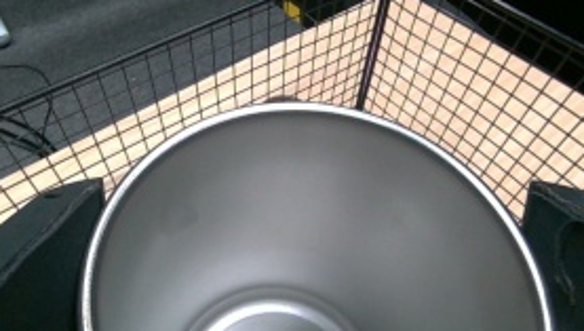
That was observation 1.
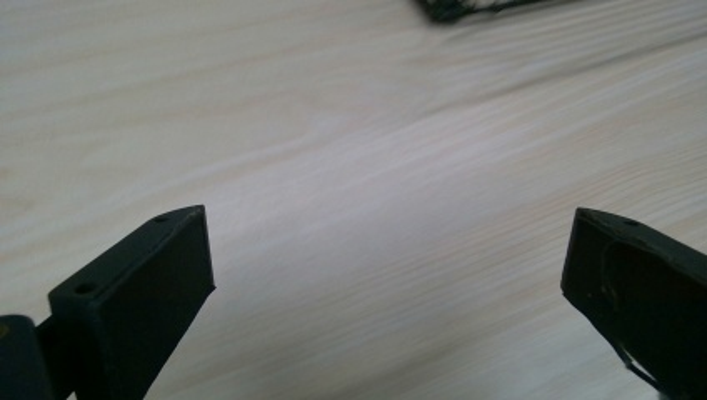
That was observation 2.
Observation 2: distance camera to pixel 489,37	19.7 cm
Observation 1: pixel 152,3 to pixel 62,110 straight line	65.2 cm
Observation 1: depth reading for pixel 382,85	46.4 cm
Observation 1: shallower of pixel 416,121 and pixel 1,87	pixel 416,121
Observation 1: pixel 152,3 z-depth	180.3 cm
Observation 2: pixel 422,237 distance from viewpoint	13.7 cm
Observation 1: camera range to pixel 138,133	40.4 cm
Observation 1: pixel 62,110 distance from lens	138.2 cm
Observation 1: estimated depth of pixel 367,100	45.2 cm
